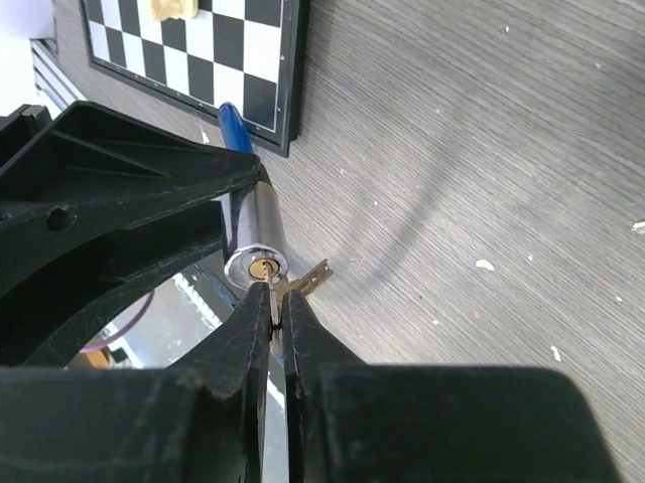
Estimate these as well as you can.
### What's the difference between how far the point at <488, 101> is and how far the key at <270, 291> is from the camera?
Roughly 10.7 cm

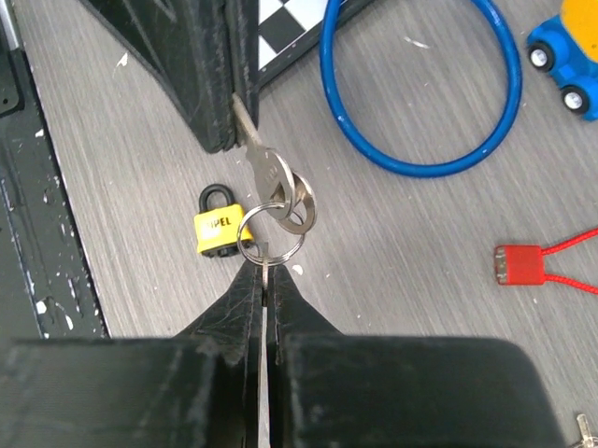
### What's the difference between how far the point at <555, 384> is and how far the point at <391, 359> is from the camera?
Roughly 31.4 cm

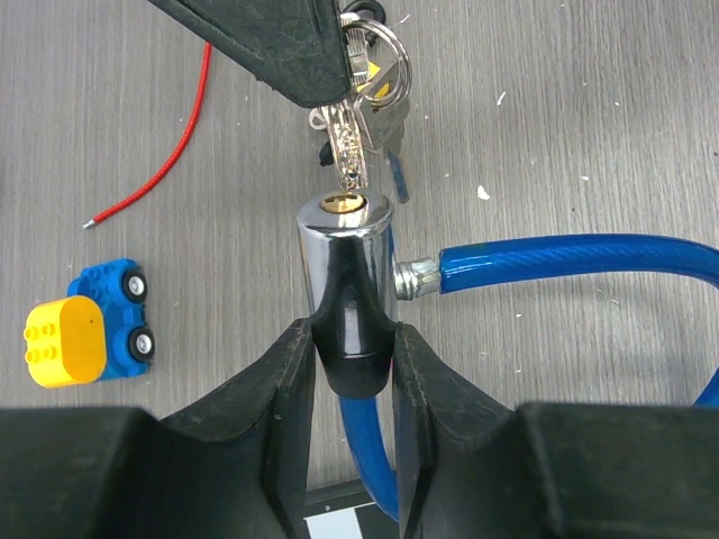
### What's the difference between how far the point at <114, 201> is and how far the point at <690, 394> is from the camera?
Roughly 15.3 cm

